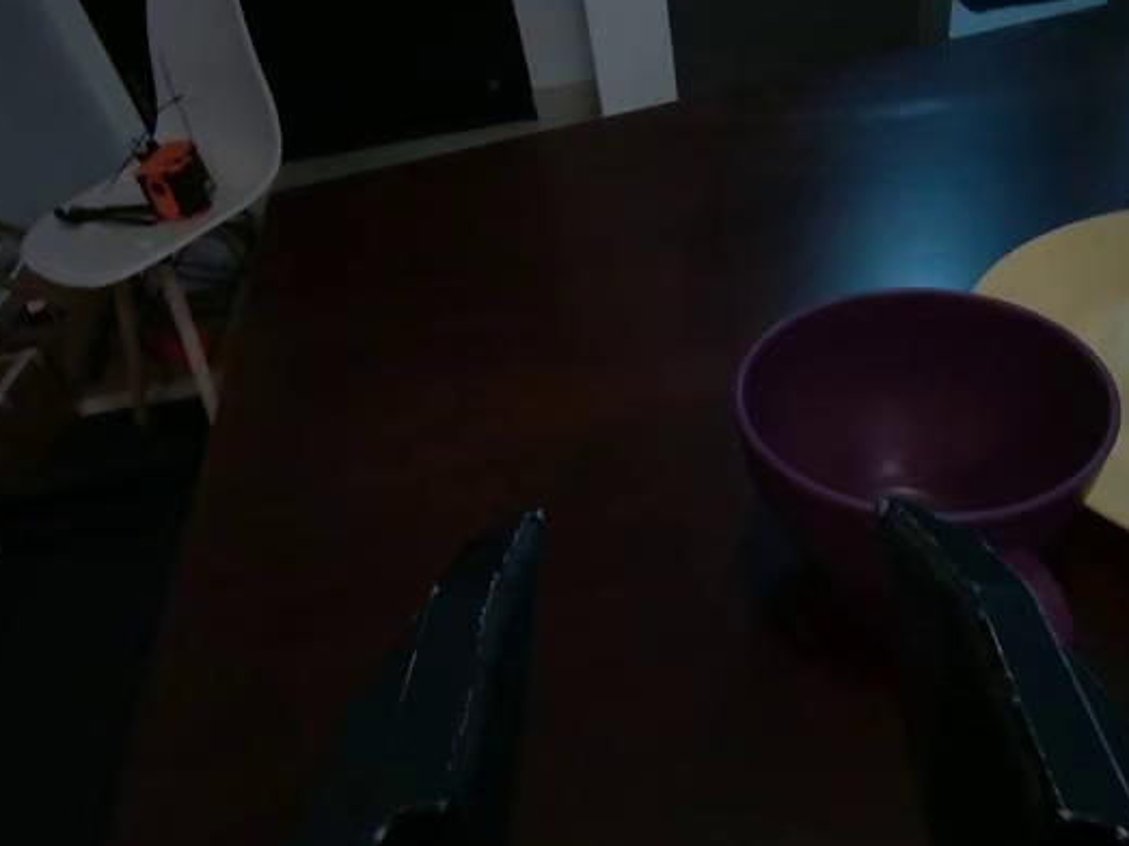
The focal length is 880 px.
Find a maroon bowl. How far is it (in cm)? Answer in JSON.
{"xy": [957, 402], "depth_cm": 27.1}
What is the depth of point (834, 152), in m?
0.493
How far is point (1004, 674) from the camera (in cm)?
7.4
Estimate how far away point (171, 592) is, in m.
0.305
